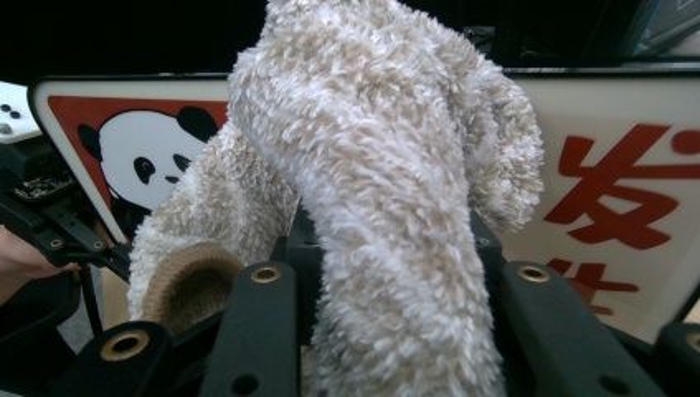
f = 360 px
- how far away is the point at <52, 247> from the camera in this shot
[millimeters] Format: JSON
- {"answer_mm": 224}
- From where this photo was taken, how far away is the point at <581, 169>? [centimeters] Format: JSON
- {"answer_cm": 12.5}
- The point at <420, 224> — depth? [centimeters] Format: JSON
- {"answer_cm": 6.9}
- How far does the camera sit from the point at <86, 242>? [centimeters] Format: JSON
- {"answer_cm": 23.3}
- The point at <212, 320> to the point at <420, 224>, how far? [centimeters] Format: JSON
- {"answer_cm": 4.6}
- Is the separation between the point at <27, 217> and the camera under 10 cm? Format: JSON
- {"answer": false}
